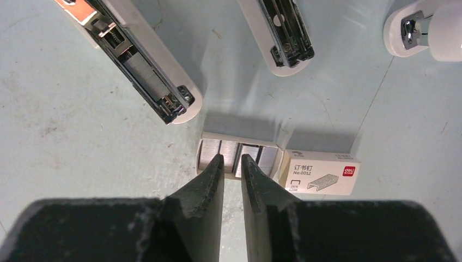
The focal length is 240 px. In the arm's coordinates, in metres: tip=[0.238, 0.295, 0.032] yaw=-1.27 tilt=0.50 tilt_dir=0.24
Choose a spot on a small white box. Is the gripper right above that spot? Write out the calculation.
Small white box: pixel (316, 172)
Going straight down, the gripper lands at: (231, 146)
Offset right in the picture: about 0.062 m
Offset up in the picture: about -0.019 m
Picture right, in the arm's axes = (cos(yaw), sin(yaw)) = (cos(-1.27), sin(-1.27)) = (0.296, -0.955)
Picture up, in the arm's axes = (-sin(yaw), cos(yaw)) = (0.955, 0.296)
Move = offset right * picture right + offset up * picture up = 0.062 * (0.296, -0.955) + (-0.019) * (0.955, 0.296) = (0.000, -0.065) m
New position = tip + move = (0.238, 0.295) + (0.000, -0.065) = (0.238, 0.230) m
Length of the move = sqrt(0.000^2 + (-0.065)^2) = 0.065 m
Lined up (within 0.02 m)? 0.065 >= 0.02, so no
